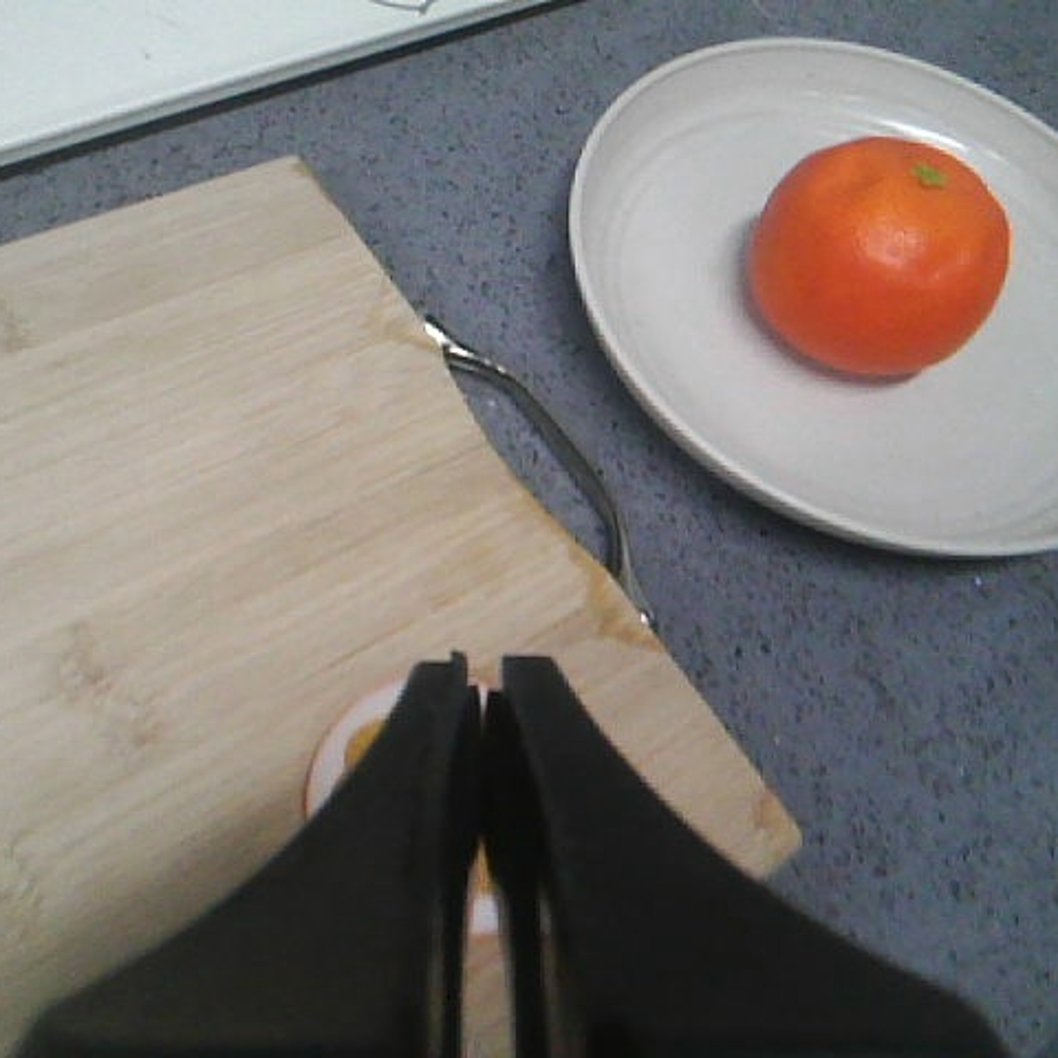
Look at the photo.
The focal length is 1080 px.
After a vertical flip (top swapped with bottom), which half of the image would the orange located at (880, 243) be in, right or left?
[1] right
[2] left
[1]

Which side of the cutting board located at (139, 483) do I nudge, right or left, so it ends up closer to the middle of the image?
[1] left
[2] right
[1]

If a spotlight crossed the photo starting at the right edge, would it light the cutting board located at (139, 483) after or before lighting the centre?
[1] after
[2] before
[1]

